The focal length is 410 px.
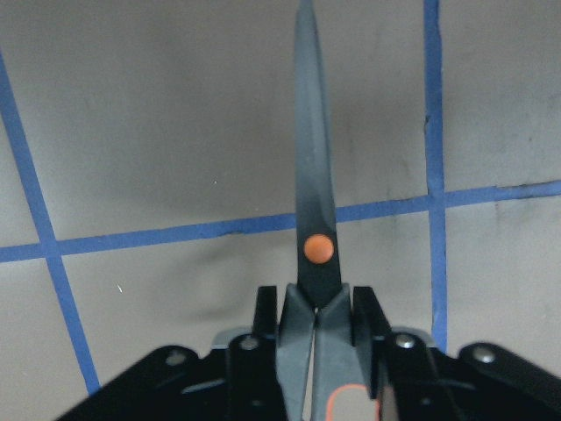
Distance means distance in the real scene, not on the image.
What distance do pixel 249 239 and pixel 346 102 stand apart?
101mm

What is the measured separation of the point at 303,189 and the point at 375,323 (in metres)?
0.051

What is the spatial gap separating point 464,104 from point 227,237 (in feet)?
0.535

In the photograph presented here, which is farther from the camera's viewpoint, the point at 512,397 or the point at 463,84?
the point at 463,84

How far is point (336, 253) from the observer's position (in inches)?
5.68

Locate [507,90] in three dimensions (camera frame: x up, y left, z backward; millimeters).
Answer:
(70, -131, -239)

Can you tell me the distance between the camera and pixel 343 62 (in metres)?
0.232

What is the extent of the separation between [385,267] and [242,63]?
15.3 centimetres

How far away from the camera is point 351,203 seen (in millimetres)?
251

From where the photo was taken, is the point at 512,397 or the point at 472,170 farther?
the point at 472,170

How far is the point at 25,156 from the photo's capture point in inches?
9.41

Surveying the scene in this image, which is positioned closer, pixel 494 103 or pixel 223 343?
pixel 223 343

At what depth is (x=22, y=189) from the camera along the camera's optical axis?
24.4 cm

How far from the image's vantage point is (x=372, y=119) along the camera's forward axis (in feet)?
0.787

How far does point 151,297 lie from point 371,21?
214mm

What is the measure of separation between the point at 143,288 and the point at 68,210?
66mm

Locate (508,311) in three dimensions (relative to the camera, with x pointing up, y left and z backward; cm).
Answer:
(-6.9, -15.1, -27.2)

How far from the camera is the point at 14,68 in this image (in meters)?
0.227

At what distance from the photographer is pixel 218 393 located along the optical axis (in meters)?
0.101

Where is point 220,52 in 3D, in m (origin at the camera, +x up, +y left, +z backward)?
(0.089, 0.036, -0.229)

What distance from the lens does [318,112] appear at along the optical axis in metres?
0.142
